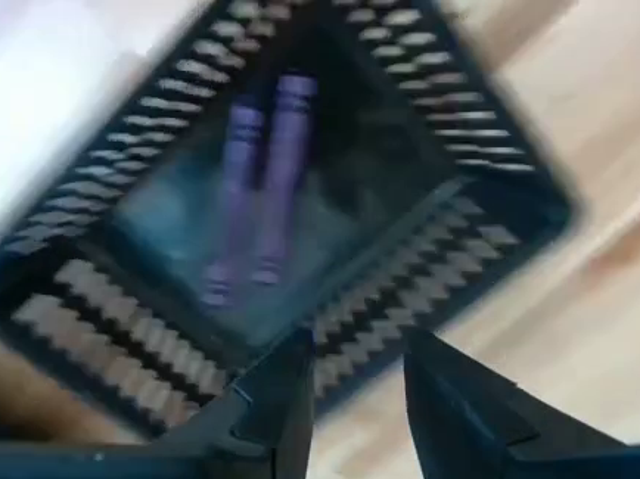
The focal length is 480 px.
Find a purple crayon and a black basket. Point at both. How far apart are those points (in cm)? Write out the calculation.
Purple crayon: at (295, 86), depth ≈ 16.6 cm
Black basket: at (432, 199), depth ≈ 18.5 cm
Difference in the image plane ≈ 6.4 cm
Depth difference = 18.5 − 16.6 = 1.9 cm
Distance = √(difference in the image plane² + depth difference²) = √(6.4² + 1.9²) = 6.7 cm
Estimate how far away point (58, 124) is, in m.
0.168
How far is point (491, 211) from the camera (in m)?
0.157
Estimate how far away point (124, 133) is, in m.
0.132
